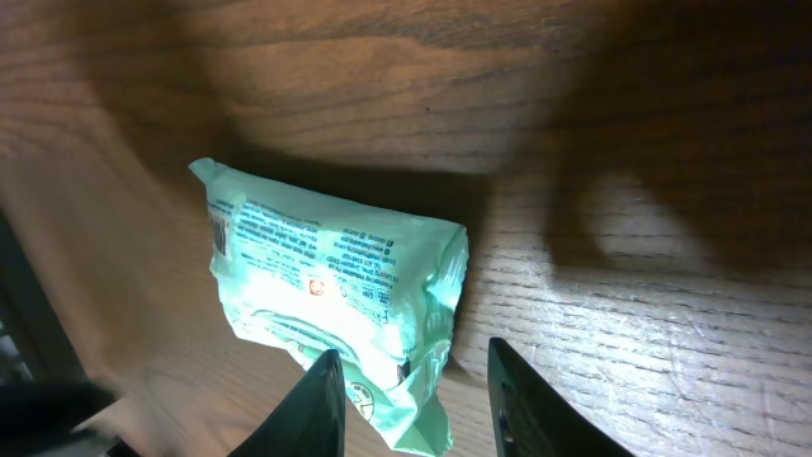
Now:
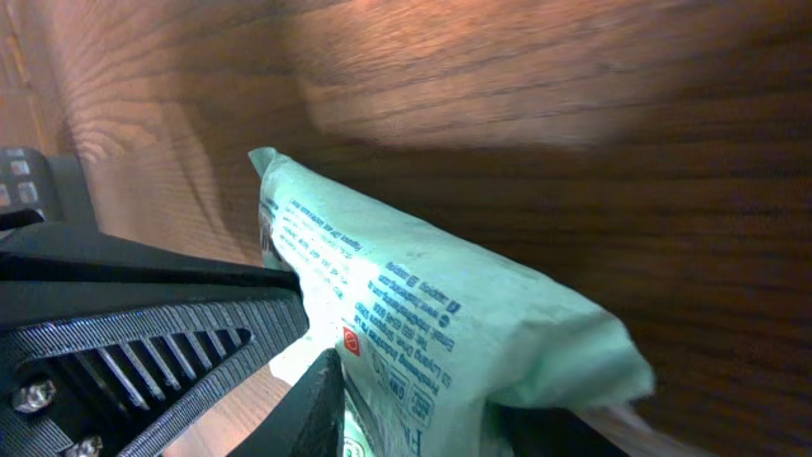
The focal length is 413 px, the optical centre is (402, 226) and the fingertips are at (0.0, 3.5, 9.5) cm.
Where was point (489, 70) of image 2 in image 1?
[364, 106]
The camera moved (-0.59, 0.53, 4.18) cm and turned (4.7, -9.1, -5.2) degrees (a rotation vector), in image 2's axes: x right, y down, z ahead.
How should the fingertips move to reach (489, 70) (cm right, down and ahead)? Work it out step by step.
Same point in image 1: (364, 106)
Lens distortion: small
With the camera's turn undone = (364, 106) rotated by (-4.7, 9.1, 5.2) degrees = (439, 142)
Shift in y = 142 − 70 = 72 px
Pixels from centre = 142 − 226 = -84 px
Depth = (focal length × move down − pixels from centre × move ahead) ÷ shift = (413 × 0.53 − (-84) × 4.18) ÷ 72 = (218.89 − (-351.12)) ÷ 72 = 570.01 ÷ 72 = 7.9 cm
Right of the camera = (x − centre x) × depth ÷ focal length = (489 − 402) × 7.9 ÷ 413 = 1.7 cm
Down from the camera = (y − centre y) × depth ÷ focal length = (70 − 226) × 7.9 ÷ 413 = -3.0 cm
Offset = (right, down, depth) − fingertips = (1.7, -3.0, 7.9) − (0.0, 3.5, 9.5) = (1.7, -6.5, -1.6) cm
Between the fingers? no
